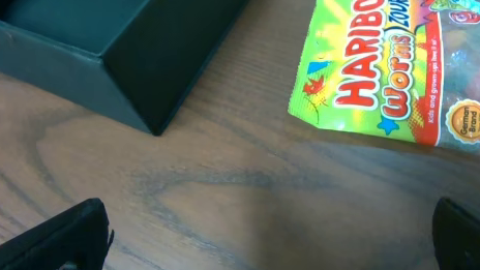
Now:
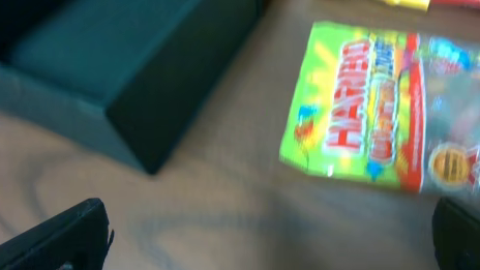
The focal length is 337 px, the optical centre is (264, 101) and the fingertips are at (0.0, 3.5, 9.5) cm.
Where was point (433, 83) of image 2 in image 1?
[451, 37]
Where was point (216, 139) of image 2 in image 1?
[222, 97]
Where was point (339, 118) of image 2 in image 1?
[351, 74]
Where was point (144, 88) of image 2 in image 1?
[144, 39]
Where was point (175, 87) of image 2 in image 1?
[177, 41]
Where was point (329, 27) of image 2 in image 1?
out of view
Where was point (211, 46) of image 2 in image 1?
out of view
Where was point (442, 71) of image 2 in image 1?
[461, 25]
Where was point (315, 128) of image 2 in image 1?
[325, 85]
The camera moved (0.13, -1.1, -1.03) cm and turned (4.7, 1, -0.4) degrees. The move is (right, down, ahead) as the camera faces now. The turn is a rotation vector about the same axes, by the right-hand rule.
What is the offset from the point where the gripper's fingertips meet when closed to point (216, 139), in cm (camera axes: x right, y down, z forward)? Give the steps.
In image 1: (222, 97)
Lens distortion: small
Without the rotation = (222, 97) rotated by (-4.7, -1, 0.4) degrees = (216, 124)
Parallax in y = 124 - 139 = -15 px
Pixels from centre = 124 - 101 = 23 px
Depth = (focal length · move down - pixels from centre · move ahead) / parallax = (337 · (-1.1) - 23 · (-1.03)) / (-15) = (-370.7 - (-23.69)) / (-15) = -347.01 / (-15) = 23.1 cm
Right of the camera = (x - centre x) · depth / focal length = (216 - 264) · 23.1 / 337 = -3.3 cm
Down from the camera = (y - centre y) · depth / focal length = (139 - 101) · 23.1 / 337 = 2.6 cm
From the fingertips = (right, down, depth) - fingertips = (-3.3, 2.6, 23.1) - (0.0, 3.5, 9.5) = (-3.3, -0.9, 13.6) cm
Would closing now pinch that exact spot? no
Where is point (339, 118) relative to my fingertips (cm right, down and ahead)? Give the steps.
In image 1: (351, 74)
Lens distortion: small
Without the rotation = (351, 74) rotated by (-4.7, -1, 0.4) degrees = (345, 102)
Parallax in y = 102 - 118 = -16 px
Pixels from centre = 102 - 101 = 1 px
Depth = (focal length · move down - pixels from centre · move ahead) / parallax = (337 · (-1.1) - 1 · (-1.03)) / (-16) = (-370.7 - (-1.03)) / (-16) = -369.67 / (-16) = 23.1 cm
Right of the camera = (x - centre x) · depth / focal length = (339 - 264) · 23.1 / 337 = 5.1 cm
Down from the camera = (y - centre y) · depth / focal length = (118 - 101) · 23.1 / 337 = 1.2 cm
From the fingertips = (right, down, depth) - fingertips = (5.1, 1.2, 23.1) - (0.0, 3.5, 9.5) = (5.1, -2.3, 13.6) cm
Would closing now pinch that exact spot? no
